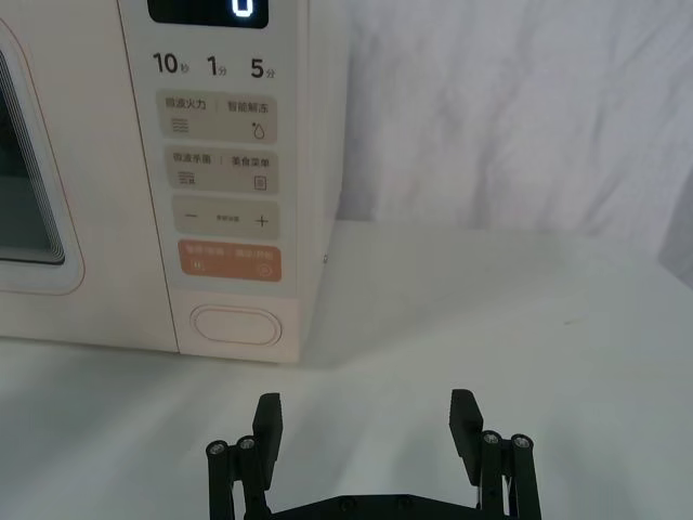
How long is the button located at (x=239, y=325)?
5.6 cm
